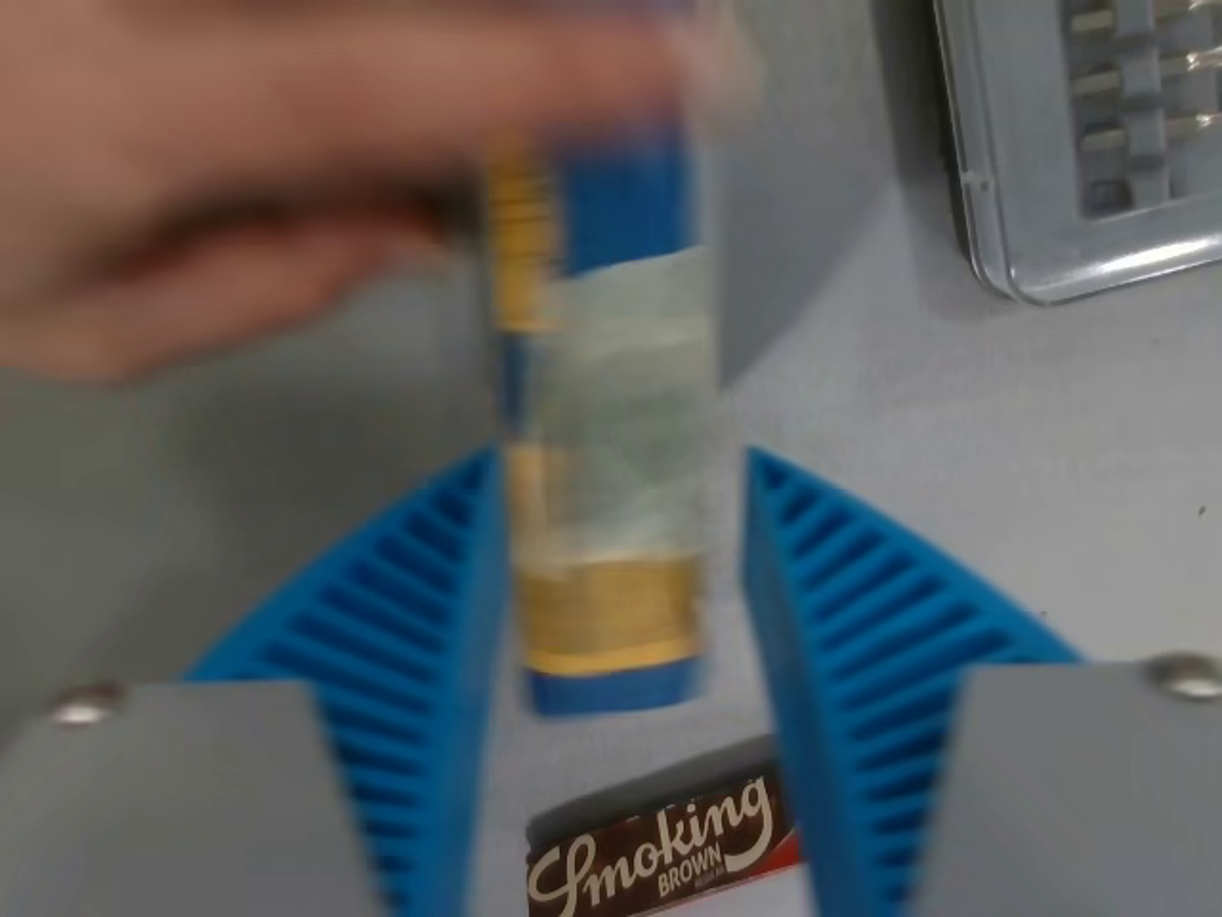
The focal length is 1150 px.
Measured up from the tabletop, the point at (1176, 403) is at 0 cm.
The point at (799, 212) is 0 cm above the tabletop.
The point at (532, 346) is 6 cm above the tabletop.
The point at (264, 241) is 5 cm above the tabletop.
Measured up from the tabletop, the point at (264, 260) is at 5 cm.
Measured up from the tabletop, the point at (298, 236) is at 5 cm.
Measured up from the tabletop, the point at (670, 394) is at 7 cm.
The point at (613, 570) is 7 cm above the tabletop.
